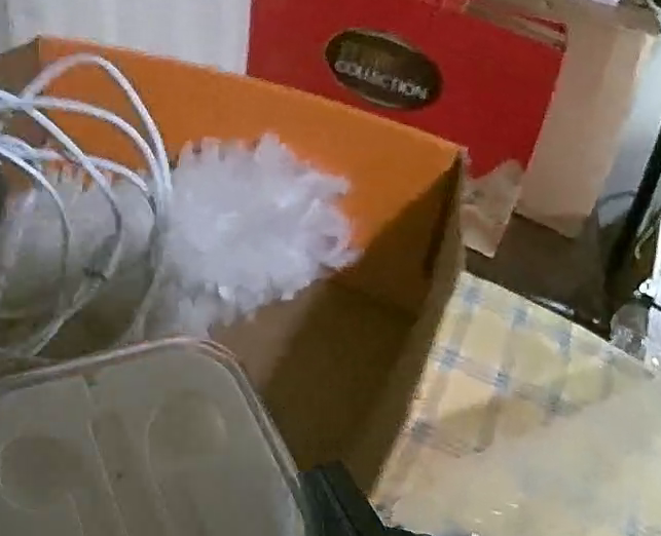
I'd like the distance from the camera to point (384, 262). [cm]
30.1
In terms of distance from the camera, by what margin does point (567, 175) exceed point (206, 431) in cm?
56.3
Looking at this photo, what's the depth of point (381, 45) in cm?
57.3
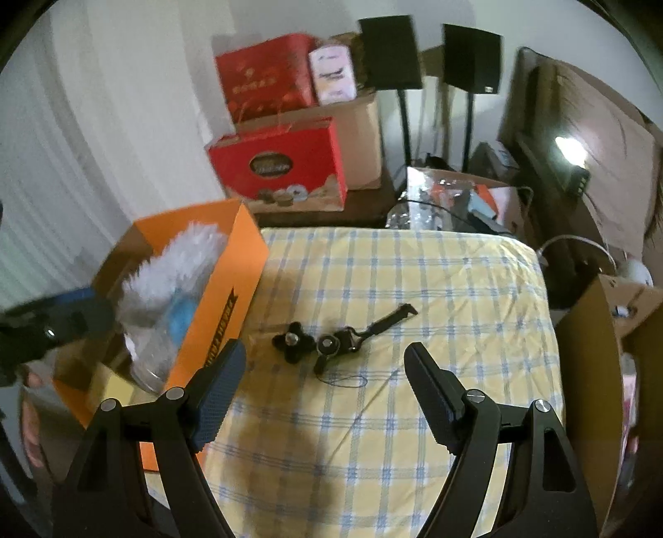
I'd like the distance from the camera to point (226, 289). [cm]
23.2
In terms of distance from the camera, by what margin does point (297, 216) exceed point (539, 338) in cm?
49.3
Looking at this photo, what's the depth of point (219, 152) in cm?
56.1
